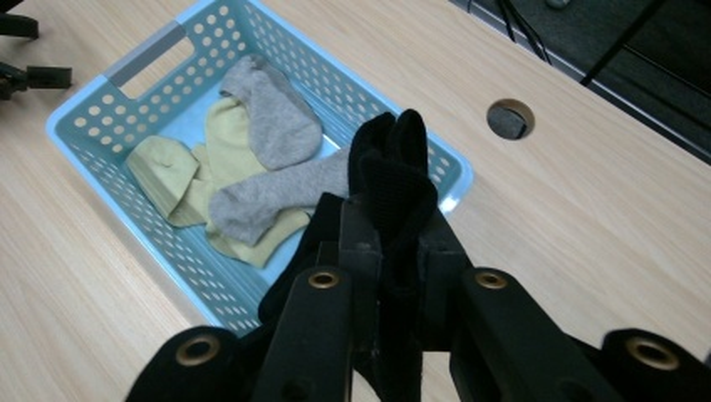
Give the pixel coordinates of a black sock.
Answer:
(394,180)

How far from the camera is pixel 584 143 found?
1.200ft

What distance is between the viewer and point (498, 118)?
0.395m

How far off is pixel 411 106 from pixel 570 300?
0.782 ft

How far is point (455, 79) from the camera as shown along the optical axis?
395mm

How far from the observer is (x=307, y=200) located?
338 mm

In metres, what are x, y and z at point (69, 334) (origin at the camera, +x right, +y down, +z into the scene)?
(-0.257, 0.121, 0.326)

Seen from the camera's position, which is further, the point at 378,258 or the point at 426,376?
the point at 426,376

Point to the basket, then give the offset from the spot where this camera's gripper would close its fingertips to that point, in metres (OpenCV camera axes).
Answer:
(83,126), offset (-0.248, -0.072, 0.206)

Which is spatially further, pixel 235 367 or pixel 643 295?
pixel 643 295

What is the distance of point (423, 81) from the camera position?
0.395 m

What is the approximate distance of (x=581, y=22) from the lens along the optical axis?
3.926ft

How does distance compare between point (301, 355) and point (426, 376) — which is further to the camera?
point (426, 376)

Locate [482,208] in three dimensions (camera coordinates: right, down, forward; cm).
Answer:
(12.2, 0.8, 34.8)

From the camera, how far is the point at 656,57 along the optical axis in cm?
112.9

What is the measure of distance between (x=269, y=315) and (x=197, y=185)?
15.3cm

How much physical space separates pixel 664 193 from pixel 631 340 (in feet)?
1.262

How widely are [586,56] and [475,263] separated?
3.807 ft

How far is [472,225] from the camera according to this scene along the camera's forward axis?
34.4cm
